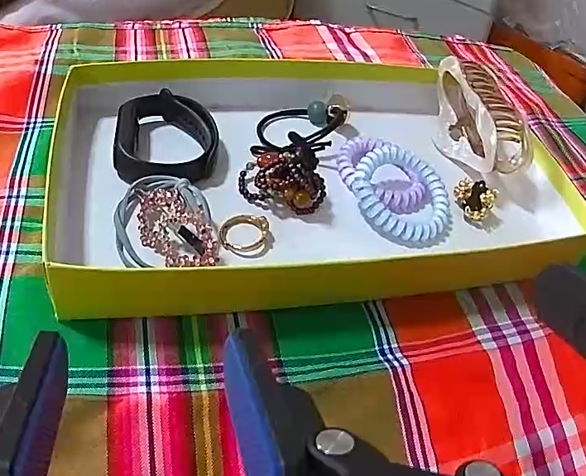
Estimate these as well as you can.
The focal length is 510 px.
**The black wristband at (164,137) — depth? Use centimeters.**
26.8

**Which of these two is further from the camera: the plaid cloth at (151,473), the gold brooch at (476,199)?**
gold brooch

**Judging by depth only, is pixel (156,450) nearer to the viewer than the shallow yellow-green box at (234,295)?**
Yes.

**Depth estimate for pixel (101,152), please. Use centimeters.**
25.1

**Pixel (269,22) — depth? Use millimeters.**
397

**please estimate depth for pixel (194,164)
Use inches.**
9.3

